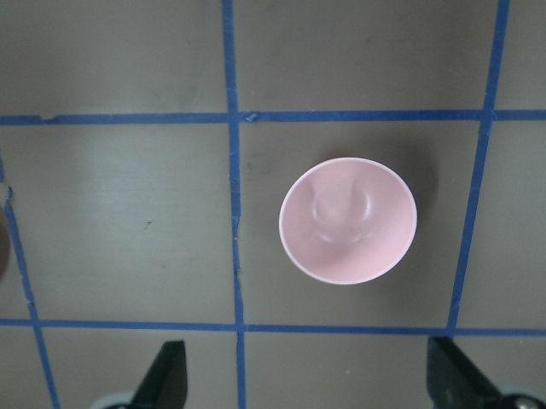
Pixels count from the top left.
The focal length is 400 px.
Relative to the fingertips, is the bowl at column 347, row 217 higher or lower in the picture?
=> higher
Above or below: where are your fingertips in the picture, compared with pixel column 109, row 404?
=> above
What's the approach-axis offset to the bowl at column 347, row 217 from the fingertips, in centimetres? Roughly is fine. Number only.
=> 24
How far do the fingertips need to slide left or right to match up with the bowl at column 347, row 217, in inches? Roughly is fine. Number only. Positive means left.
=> -2
